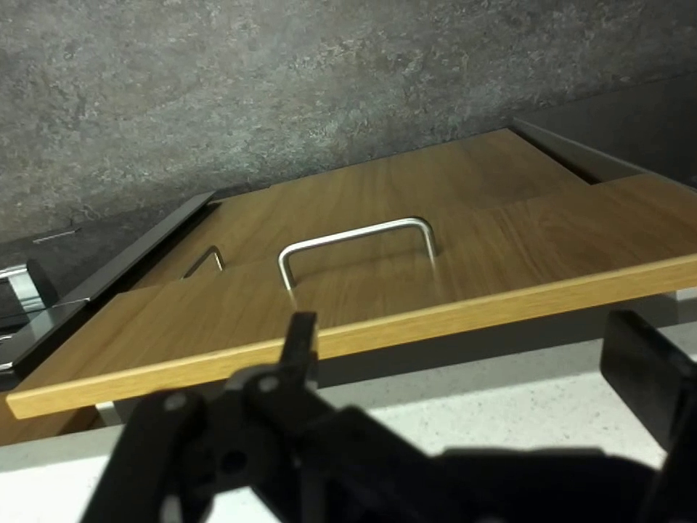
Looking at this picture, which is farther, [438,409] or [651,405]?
[438,409]

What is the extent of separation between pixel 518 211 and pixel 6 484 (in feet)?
1.222

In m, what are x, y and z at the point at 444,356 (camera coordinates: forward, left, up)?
(0.311, -0.056, -0.055)

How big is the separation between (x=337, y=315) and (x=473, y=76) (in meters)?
0.823

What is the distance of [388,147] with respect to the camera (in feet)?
3.526

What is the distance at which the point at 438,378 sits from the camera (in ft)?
0.937

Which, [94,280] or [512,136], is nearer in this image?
[94,280]

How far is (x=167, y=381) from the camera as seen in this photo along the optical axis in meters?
0.321

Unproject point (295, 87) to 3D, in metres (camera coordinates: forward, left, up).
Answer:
(1.046, 0.104, 0.341)

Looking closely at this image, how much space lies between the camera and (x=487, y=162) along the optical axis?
0.741 m

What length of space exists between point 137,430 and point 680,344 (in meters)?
0.258

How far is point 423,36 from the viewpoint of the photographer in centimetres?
98.8

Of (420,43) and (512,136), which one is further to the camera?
(420,43)

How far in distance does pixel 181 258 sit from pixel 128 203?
1.760 feet

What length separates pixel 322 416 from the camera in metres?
0.098

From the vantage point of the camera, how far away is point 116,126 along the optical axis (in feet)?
3.650

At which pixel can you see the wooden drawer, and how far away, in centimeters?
[528,250], 32.5 centimeters

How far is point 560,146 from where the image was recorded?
0.658 meters
